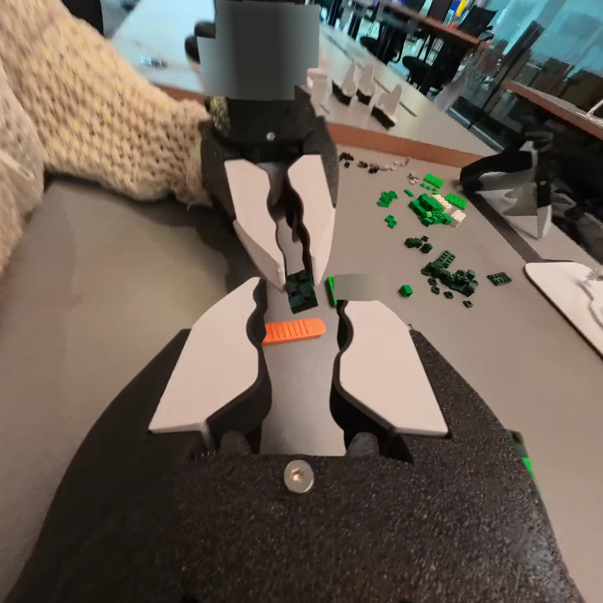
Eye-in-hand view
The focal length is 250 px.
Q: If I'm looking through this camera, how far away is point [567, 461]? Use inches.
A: Roughly 7.7 inches.
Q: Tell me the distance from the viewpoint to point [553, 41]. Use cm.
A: Roughly 316.6 centimetres.
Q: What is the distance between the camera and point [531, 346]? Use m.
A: Roughly 0.264 metres.
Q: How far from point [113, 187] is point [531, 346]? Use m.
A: Roughly 0.445 metres.
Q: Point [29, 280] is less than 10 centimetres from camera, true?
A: No.
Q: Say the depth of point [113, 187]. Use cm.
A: Roughly 23.8 centimetres.
